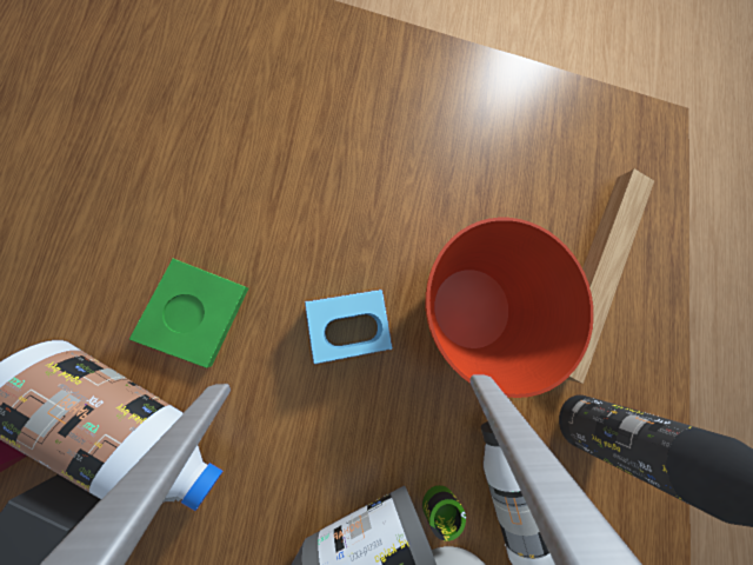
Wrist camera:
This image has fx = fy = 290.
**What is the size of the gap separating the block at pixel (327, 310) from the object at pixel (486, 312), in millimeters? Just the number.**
39

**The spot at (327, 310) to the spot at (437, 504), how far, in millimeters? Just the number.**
211

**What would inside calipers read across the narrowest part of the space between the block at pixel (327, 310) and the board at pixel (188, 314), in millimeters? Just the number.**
63

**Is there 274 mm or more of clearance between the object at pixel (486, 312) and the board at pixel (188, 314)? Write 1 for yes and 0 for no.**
0

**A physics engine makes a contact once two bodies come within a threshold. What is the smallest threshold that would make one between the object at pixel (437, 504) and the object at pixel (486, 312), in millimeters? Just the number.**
120

